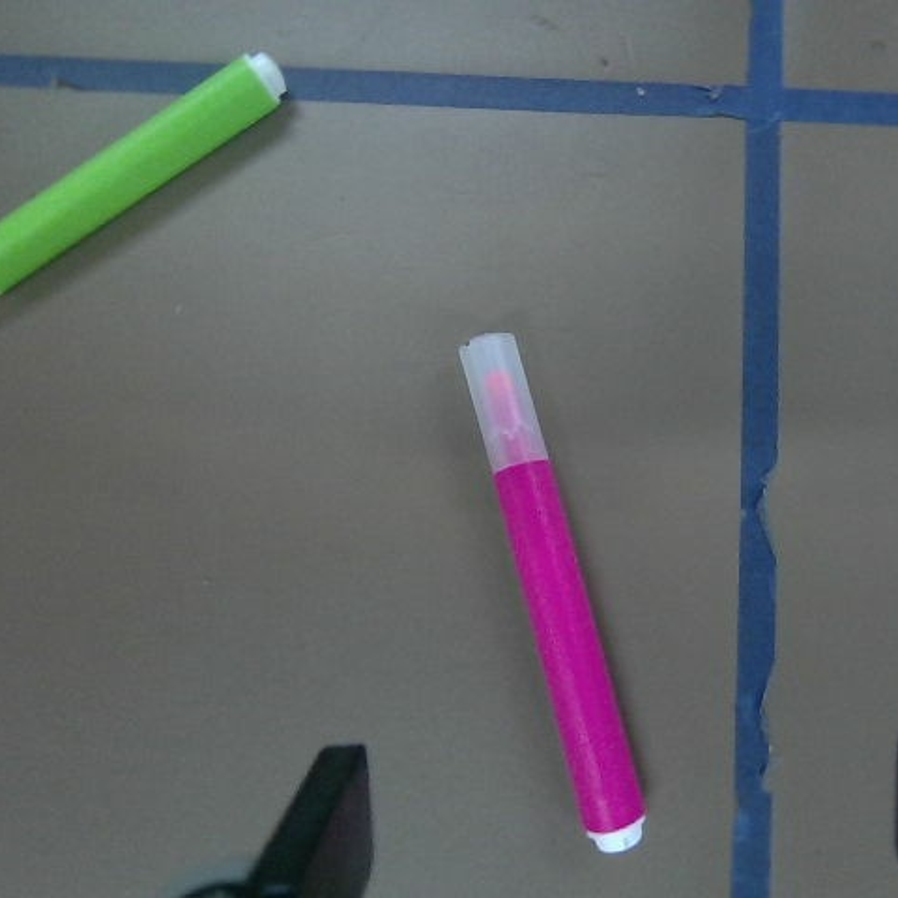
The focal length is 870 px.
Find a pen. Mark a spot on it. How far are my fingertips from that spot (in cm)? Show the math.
Where the fingertips would meet: pixel (627, 762), depth ≈ 16.0 cm
Pen: pixel (565, 637), depth ≈ 21.9 cm
Ahead = object depth − fingertip depth = 21.9 − 16.0 = 5.9 cm
Right of the fingertips ≈ -1.1 cm
Down from the fingertips ≈ -1.0 cm
Total distance = √(ahead² + right² + down²) = √(5.9² + (-1.1)² + (-1.0)²) = 6.1 cm
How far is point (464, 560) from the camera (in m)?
0.233
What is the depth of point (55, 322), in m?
0.242
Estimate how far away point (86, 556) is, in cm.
23.4
